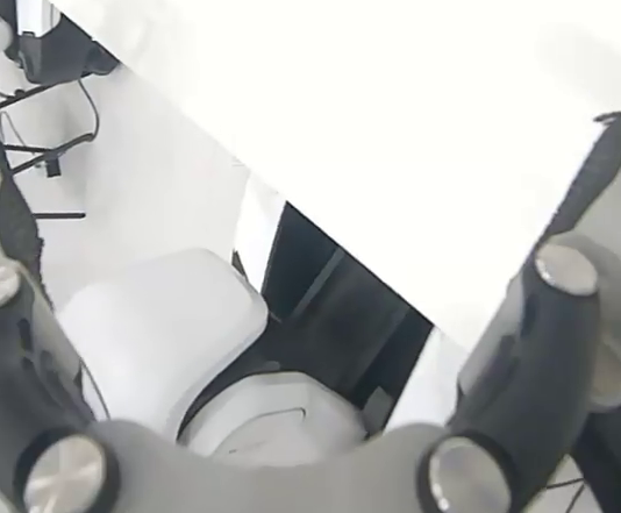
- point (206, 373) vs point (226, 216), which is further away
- point (226, 216)
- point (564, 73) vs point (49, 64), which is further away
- point (49, 64)
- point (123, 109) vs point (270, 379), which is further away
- point (123, 109)
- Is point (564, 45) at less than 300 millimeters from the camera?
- yes
